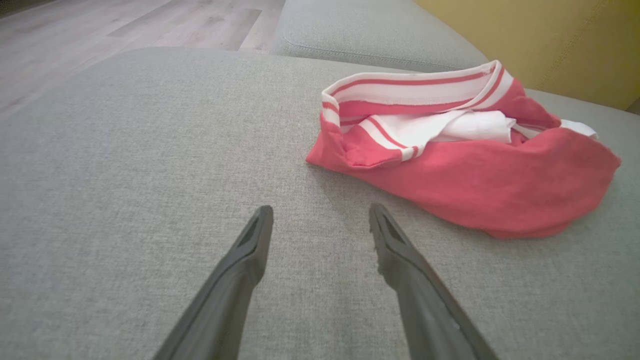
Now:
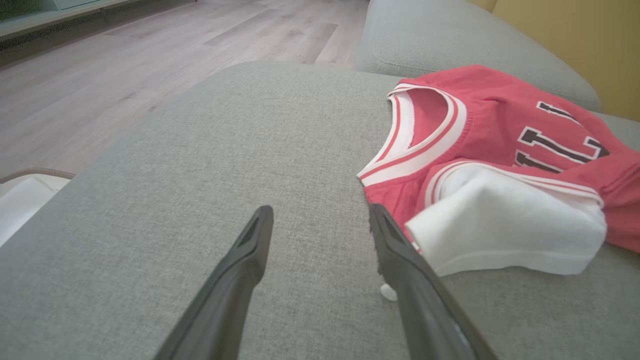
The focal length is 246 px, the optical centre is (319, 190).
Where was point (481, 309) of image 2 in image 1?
[351, 284]
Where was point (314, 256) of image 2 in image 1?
[172, 258]
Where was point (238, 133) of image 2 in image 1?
[100, 130]
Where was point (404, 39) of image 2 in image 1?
[314, 20]
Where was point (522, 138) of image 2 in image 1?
moved
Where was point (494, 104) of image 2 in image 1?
moved
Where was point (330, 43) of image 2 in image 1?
[254, 29]
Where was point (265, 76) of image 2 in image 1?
[148, 63]
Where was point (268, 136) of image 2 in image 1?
[136, 129]
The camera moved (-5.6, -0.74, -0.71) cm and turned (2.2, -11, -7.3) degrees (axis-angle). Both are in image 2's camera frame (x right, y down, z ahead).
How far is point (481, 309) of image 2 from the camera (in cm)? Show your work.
Same point in image 1: (351, 284)
Lens distortion: small
Corrected for the turn = (351, 284) rotated by (-2.2, 11, 7.3) degrees = (388, 306)
Shift in x = 388 - 481 = -93 px
Pixels from centre = 388 - 319 = 69 px
Depth = (focal length · move right - pixels from centre · move ahead) / shift = (246 · (-5.6) - 69 · (-0.71)) / (-93) = (-1377.6 - (-48.99)) / (-93) = -1328.61 / (-93) = 14.3 cm
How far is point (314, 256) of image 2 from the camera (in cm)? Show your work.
Same point in image 1: (172, 258)
Lens distortion: small
Corrected for the turn = (172, 258) rotated by (-2.2, 11, 7.3) degrees = (222, 247)
Shift in x = 222 - 314 = -92 px
Pixels from centre = 222 - 319 = -97 px
Depth = (focal length · move right - pixels from centre · move ahead) / shift = (246 · (-5.6) - (-97) · (-0.71)) / (-92) = (-1377.6 - 68.87) / (-92) = -1446.47 / (-92) = 15.7 cm
